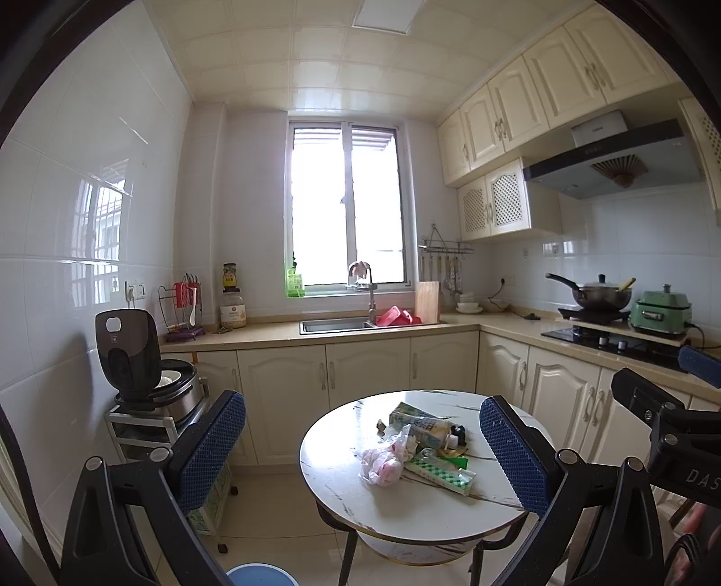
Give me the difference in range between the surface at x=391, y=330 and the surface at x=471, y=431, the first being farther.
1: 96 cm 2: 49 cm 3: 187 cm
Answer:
1
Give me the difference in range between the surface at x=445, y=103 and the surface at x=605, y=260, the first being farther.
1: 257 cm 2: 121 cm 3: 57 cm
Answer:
3
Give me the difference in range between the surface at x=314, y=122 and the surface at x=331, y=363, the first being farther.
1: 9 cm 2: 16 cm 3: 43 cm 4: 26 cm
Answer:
3
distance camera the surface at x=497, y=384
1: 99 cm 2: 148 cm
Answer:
2
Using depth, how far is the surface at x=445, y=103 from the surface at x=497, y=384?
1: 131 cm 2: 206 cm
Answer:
2
